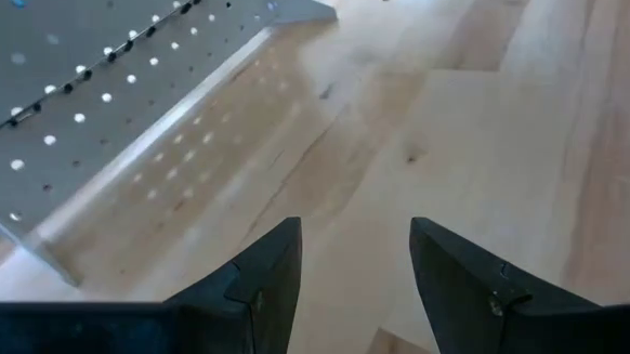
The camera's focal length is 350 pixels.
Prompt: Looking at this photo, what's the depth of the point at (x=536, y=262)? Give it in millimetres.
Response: 136 millimetres.

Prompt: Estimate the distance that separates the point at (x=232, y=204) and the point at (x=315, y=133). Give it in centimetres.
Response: 7.3 centimetres.

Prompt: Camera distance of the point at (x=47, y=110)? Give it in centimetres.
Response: 25.3 centimetres.

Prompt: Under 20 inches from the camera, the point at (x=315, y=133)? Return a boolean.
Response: True

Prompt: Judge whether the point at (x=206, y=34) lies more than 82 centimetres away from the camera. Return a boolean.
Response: False

